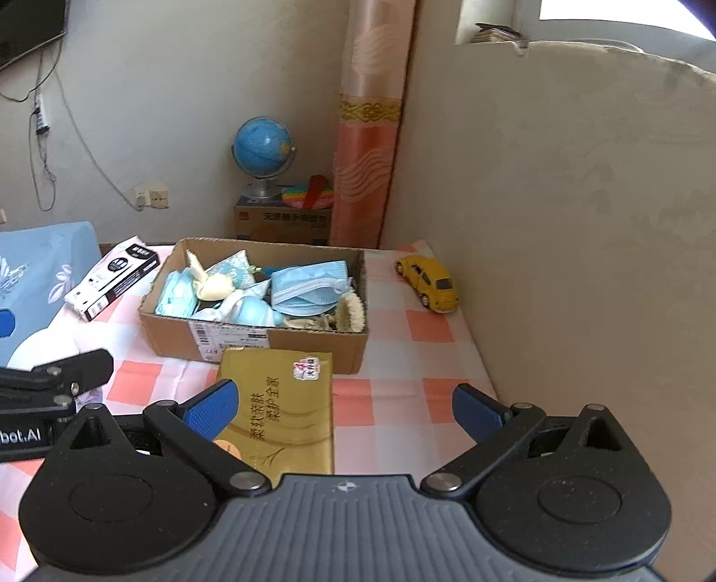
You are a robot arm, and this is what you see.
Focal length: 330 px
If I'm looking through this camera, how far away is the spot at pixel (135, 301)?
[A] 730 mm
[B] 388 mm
B
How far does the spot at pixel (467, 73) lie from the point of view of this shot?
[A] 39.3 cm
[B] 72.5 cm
A
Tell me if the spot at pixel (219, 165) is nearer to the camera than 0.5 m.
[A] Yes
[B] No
B
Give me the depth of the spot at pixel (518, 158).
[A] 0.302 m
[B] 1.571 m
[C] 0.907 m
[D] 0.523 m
A
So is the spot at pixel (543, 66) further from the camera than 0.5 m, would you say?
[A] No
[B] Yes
A
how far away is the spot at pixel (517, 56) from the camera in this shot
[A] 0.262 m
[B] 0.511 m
A
